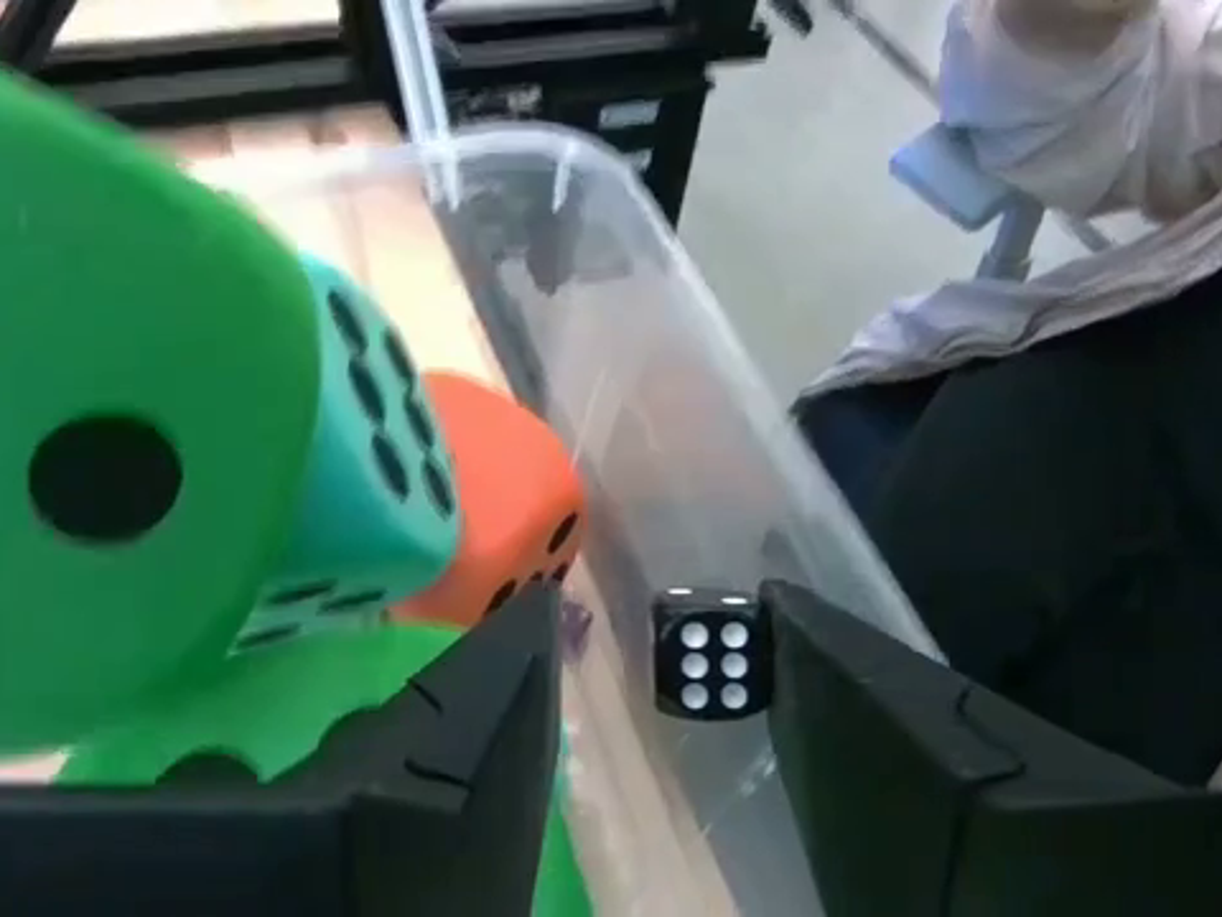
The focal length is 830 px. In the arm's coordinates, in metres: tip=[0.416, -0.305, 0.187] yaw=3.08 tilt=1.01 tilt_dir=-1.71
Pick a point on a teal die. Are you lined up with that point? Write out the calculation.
Teal die: pixel (370, 548)
Spot straight below the gripper: (666, 609)
Offset right in the image ≈ -0.051 m
Offset up in the image ≈ 0.041 m
Image right, in the arm's axes = (cos(yaw), sin(yaw)) = (cos(3.08), sin(3.08)) = (-0.998, 0.062)
Image up, in the arm's axes = (-sin(yaw), cos(yaw)) = (-0.062, -0.998)
Move = offset right × image right + offset up × image up = -0.051 × (-0.998, 0.062) + 0.041 × (-0.062, -0.998) = (0.048, -0.044) m
Target = tip + move = (0.416, -0.305) + (0.048, -0.044) = (0.464, -0.349) m
Length of the move = √(0.048² + (-0.044)²) = 0.065 m
Lined up (within 0.02 m)? 0.065 ≥ 0.02, so no
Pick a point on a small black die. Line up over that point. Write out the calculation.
Small black die: pixel (716, 653)
Spot straight below the gripper: (666, 609)
Offset right in the image ≈ 0.006 m
Offset up in the image ≈ -0.009 m
Image right, in the arm's axes = (cos(yaw), sin(yaw)) = (cos(3.08), sin(3.08)) = (-0.998, 0.062)
Image up, in the arm's axes = (-sin(yaw), cos(yaw)) = (-0.062, -0.998)
Move = offset right × image right + offset up × image up = 0.006 × (-0.998, 0.062) + (-0.009) × (-0.062, -0.998) = (-0.005, 0.009) m
Target = tip + move = (0.416, -0.305) + (-0.005, 0.009) = (0.411, -0.296) m
Length of the move = √((-0.005)² + 0.009²) = 0.010 m
Already lined up (within 0.02 m)? 0.010 < 0.02, so yes
